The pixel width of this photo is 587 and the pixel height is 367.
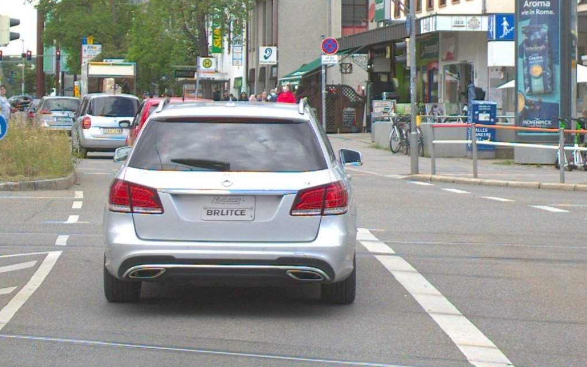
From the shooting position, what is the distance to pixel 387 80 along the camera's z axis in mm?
79771

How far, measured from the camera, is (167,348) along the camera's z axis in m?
12.4

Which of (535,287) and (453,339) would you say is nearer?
(453,339)

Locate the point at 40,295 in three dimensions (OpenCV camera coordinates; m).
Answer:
(-1.98, 0.87, 15.31)

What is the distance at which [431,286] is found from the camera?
16.0m

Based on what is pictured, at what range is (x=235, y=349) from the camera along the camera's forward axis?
12415mm

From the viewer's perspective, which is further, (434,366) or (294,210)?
(294,210)

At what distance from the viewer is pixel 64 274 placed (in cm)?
1676

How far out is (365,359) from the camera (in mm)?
11914

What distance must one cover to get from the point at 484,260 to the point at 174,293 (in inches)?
231

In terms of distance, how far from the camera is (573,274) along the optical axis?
1704 centimetres

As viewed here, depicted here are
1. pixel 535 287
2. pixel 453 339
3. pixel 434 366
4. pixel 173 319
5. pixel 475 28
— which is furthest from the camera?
pixel 475 28

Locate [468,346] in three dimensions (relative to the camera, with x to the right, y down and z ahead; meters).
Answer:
(1.12, 1.03, 12.52)

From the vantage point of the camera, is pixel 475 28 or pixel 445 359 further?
pixel 475 28

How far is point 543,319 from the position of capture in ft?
45.8

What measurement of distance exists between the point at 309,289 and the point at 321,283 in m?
0.12

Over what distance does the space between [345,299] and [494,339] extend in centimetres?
122

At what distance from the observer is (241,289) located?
42.3 ft

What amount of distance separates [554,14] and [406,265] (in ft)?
91.2

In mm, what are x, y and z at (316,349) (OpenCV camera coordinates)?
(143, 1050, 12459)

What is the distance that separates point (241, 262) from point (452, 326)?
165 centimetres

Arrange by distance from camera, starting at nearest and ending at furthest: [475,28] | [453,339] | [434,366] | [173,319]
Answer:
[434,366], [453,339], [173,319], [475,28]

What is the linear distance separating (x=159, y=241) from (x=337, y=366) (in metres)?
1.88
